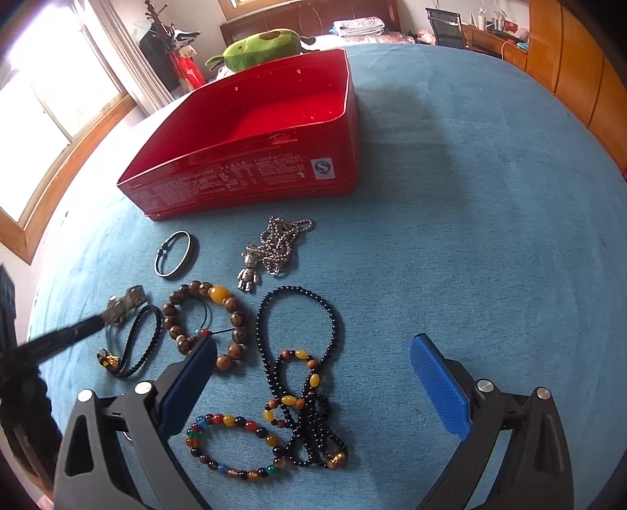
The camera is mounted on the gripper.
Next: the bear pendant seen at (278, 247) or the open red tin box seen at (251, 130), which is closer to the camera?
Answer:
the bear pendant
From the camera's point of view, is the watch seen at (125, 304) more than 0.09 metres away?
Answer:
yes
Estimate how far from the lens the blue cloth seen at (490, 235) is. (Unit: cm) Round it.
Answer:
14 centimetres
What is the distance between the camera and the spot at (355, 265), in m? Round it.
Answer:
0.16 metres
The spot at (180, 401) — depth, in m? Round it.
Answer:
0.07 metres
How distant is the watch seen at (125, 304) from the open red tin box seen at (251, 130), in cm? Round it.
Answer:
26 centimetres
